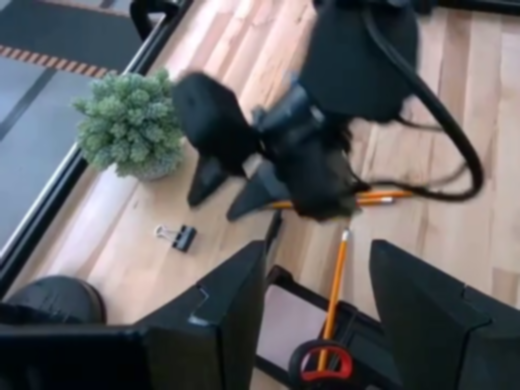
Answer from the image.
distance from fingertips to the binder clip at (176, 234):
40.0 cm
